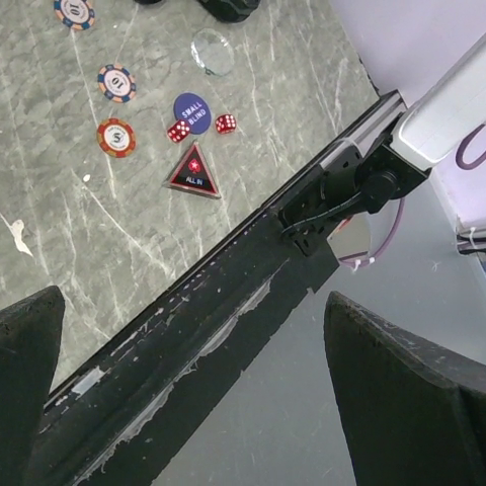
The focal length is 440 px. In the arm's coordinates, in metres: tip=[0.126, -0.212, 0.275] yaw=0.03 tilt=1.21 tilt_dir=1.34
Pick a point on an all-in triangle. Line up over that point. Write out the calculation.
All-in triangle: pixel (189, 179)
Where the gripper would land: (21, 326)
Gap right in the image ≈ 0.151 m
Gap up in the image ≈ 0.163 m
Image right, in the arm's axes = (cos(yaw), sin(yaw)) = (cos(0.03), sin(0.03)) = (1.000, 0.030)
Image up, in the arm's axes = (-sin(yaw), cos(yaw)) = (-0.030, 1.000)
Move = gap right * image right + gap up * image up = 0.151 * (1.000, 0.030) + 0.163 * (-0.030, 1.000) = (0.146, 0.168) m
New position = tip + move = (0.126, -0.212) + (0.146, 0.168) = (0.272, -0.044) m
Distance to move = sqrt(0.146^2 + 0.168^2) = 0.223 m
Lined up before the move (within 0.02 m)? 0.223 >= 0.02, so no
